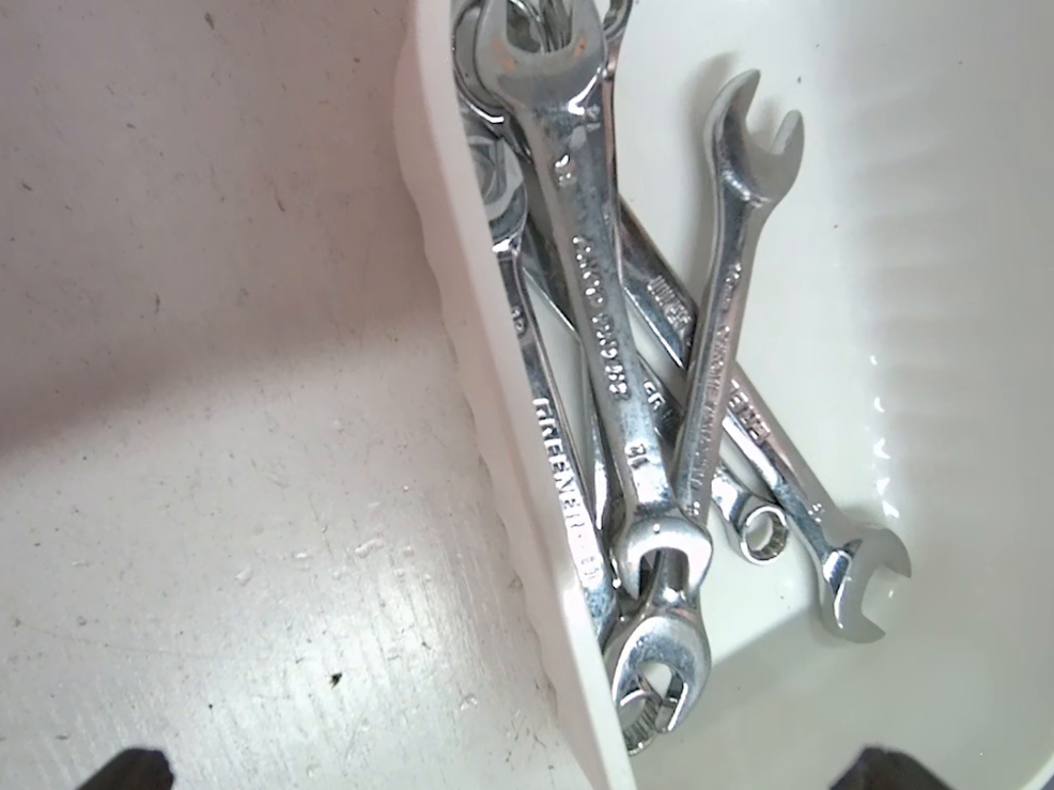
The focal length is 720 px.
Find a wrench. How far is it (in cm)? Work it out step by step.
Position in the image: (545, 84)
Opposite edges: (540, 51), (646, 561)
Span in pixels = sqrt((646 - 540)**2 + (561 - 51)**2) = 521 px
Physical span ~ 12.8 cm
Depth = focal length * physical span / span in pixels = 720 * 12.8 / 521 = 17.7 cm
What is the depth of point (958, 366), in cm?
21.6
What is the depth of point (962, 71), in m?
0.194
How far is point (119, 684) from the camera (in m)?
0.162
